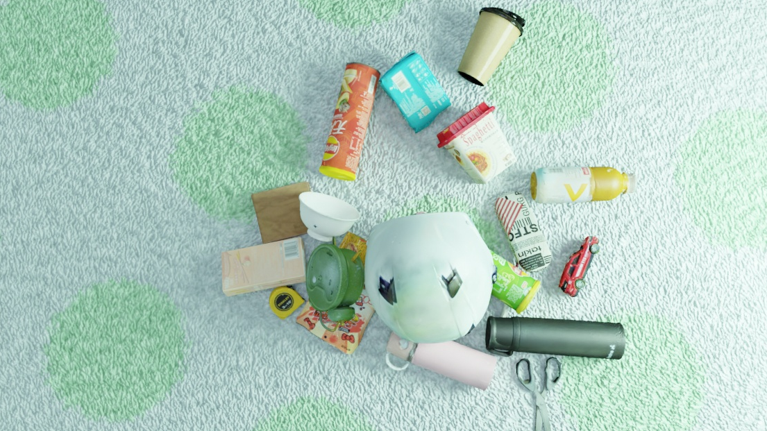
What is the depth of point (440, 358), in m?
1.14
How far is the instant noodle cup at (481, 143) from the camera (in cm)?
118.5
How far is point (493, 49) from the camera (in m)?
1.16
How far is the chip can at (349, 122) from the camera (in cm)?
121.1
